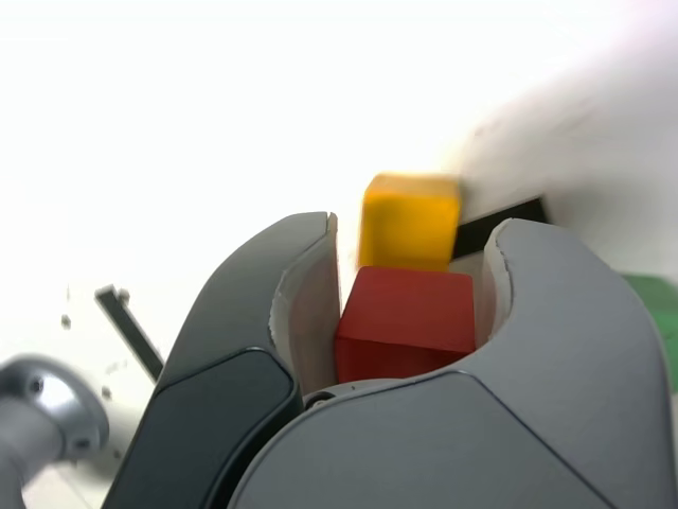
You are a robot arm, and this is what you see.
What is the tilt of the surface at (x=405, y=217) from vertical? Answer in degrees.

87

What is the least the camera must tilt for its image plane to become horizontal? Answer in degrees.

26

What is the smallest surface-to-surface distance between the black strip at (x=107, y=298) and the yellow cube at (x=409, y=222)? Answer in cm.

18.8

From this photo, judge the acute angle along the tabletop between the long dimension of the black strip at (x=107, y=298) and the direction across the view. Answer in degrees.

63

